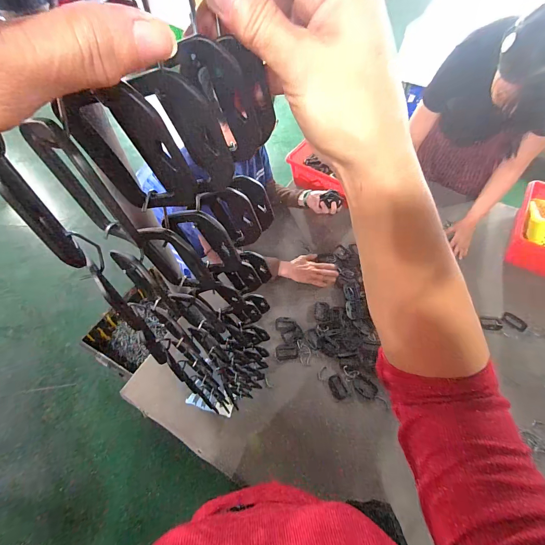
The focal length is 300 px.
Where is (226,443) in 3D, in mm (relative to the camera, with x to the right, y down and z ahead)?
(-108, 403, 704)

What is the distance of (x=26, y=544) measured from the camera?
761mm

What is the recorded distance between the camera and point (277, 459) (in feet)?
2.229

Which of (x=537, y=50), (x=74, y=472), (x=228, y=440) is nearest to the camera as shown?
(x=537, y=50)

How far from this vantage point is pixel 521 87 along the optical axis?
0.570 m

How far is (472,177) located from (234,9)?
3.690 feet

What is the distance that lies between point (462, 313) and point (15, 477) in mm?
1787

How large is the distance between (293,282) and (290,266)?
4.9 cm

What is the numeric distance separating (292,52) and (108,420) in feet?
5.981

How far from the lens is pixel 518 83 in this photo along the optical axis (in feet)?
1.858

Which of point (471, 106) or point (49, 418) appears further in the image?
point (49, 418)

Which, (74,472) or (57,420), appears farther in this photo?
(57,420)

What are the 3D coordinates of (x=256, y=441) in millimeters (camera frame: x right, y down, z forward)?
(-38, 396, 701)

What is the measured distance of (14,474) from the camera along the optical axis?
1252mm

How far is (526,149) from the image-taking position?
778 millimetres

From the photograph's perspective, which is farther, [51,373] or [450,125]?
[51,373]

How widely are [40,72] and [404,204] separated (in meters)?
0.155

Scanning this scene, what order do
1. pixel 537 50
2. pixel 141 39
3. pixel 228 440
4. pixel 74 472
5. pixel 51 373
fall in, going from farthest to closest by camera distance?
pixel 51 373 → pixel 74 472 → pixel 228 440 → pixel 537 50 → pixel 141 39

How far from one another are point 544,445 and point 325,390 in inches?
19.60

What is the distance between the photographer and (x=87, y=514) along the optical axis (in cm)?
89.7

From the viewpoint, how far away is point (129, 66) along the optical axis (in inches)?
3.75

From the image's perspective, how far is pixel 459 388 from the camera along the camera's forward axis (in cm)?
22.6

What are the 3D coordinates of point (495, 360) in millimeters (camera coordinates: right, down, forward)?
(630, 249, 845)
